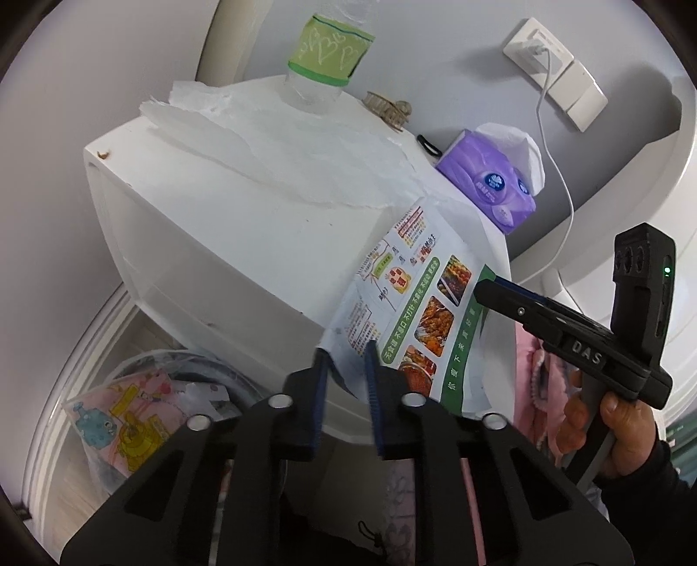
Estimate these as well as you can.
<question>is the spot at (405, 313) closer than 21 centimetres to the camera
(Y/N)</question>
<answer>Y</answer>
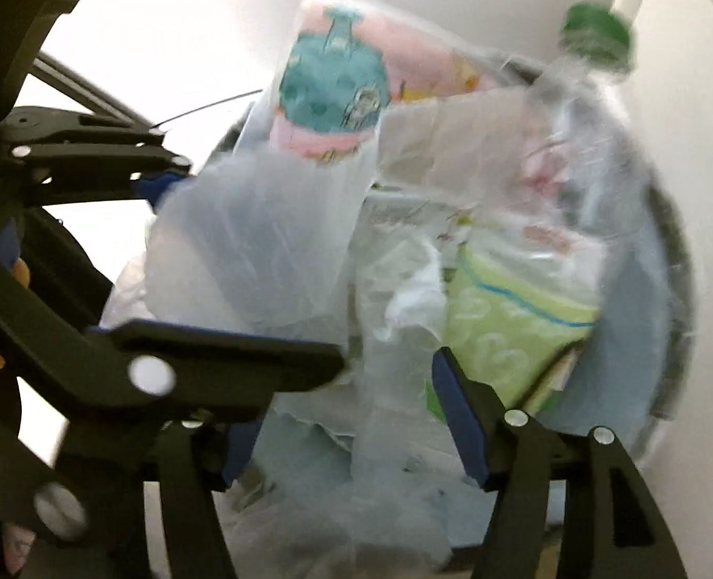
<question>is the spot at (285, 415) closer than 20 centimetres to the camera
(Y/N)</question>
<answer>Y</answer>
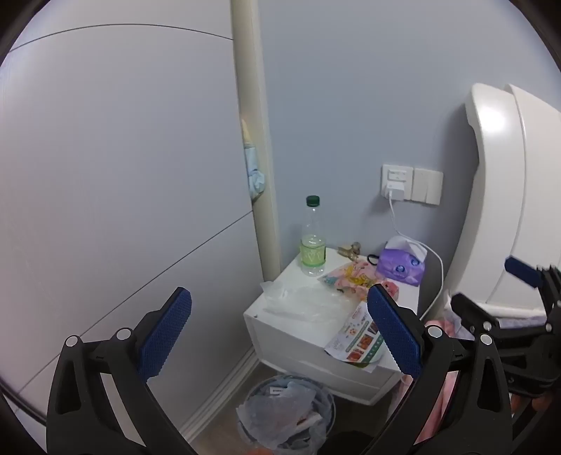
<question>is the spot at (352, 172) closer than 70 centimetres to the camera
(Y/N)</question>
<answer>Y</answer>
